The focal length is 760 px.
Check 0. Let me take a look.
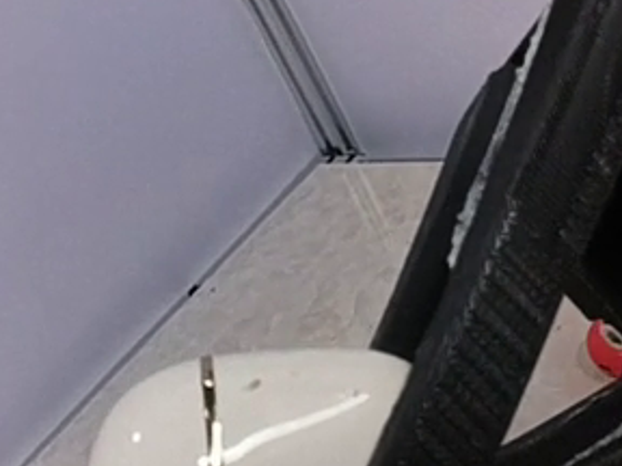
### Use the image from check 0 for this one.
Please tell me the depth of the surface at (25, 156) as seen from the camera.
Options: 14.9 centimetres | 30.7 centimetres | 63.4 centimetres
63.4 centimetres

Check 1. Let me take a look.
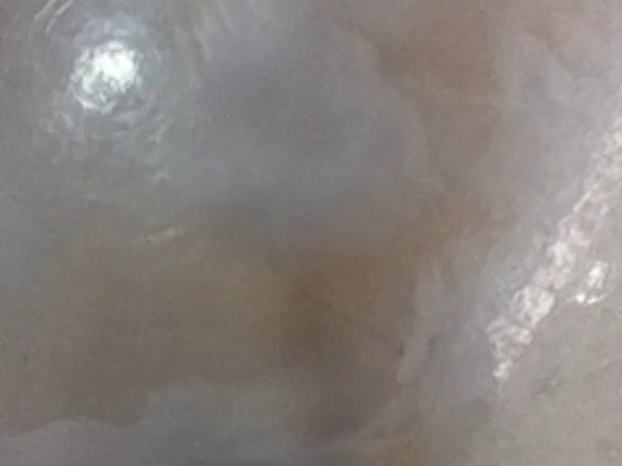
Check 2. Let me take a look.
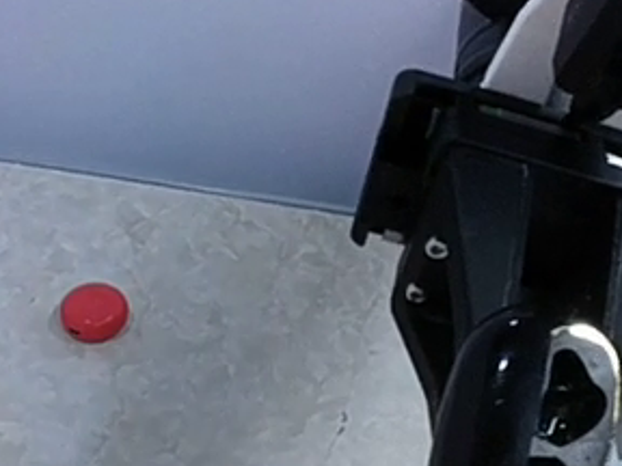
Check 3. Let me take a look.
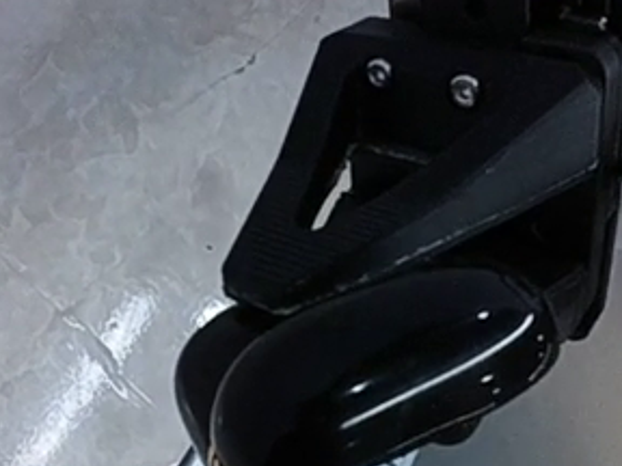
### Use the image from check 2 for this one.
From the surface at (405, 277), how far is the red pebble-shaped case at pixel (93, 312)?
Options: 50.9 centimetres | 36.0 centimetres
36.0 centimetres

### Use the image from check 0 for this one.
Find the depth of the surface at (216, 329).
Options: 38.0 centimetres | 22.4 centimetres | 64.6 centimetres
64.6 centimetres

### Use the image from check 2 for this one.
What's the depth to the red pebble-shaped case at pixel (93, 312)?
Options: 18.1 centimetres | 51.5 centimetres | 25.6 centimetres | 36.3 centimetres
51.5 centimetres

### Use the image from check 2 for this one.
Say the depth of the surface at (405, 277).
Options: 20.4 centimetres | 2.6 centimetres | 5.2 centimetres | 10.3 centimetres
20.4 centimetres

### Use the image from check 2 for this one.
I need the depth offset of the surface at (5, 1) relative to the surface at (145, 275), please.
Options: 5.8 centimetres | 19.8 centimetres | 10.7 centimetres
10.7 centimetres

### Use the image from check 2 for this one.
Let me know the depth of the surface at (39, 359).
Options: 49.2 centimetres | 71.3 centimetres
49.2 centimetres

